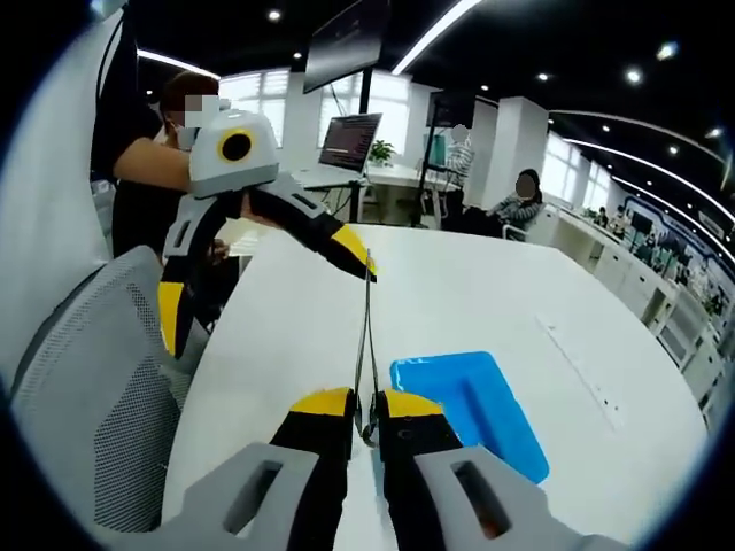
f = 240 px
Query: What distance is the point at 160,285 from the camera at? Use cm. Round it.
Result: 12cm
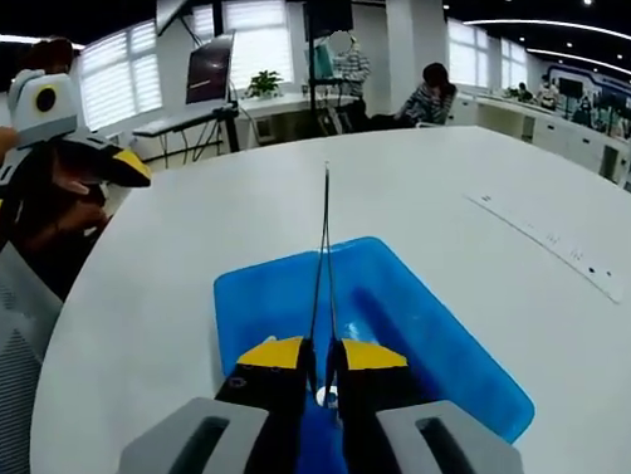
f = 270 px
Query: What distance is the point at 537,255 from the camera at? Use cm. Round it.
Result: 22cm
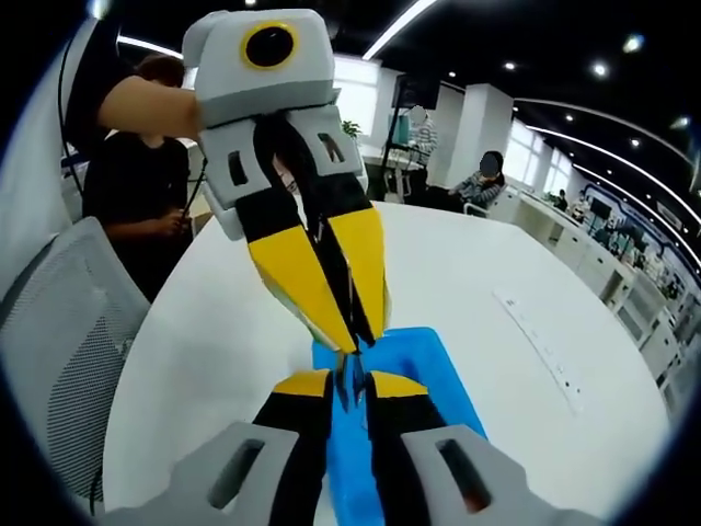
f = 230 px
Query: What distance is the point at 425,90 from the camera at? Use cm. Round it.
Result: 130cm
